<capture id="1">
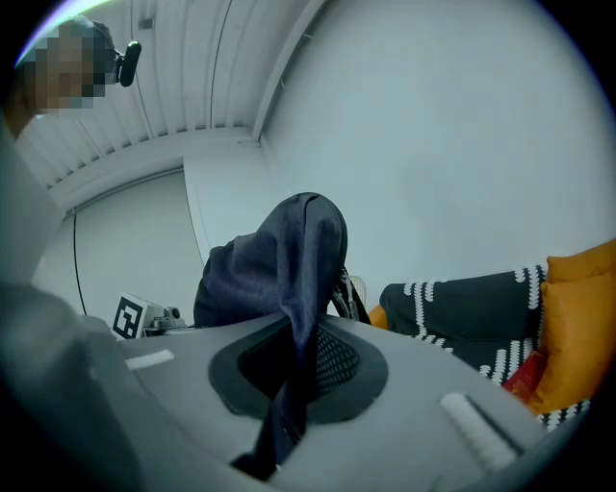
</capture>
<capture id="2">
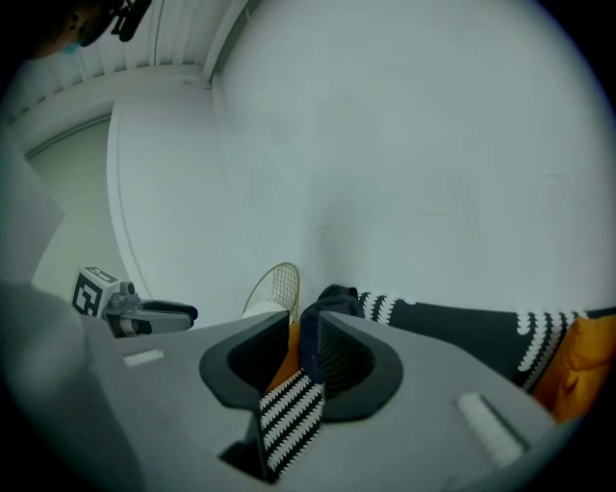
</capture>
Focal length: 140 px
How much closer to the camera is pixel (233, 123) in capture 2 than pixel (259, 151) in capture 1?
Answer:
2.8 ft
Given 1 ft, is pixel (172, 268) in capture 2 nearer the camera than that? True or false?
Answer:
false
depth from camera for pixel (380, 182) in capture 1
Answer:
2.7 ft
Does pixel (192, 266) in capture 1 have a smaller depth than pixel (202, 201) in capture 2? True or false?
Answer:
false
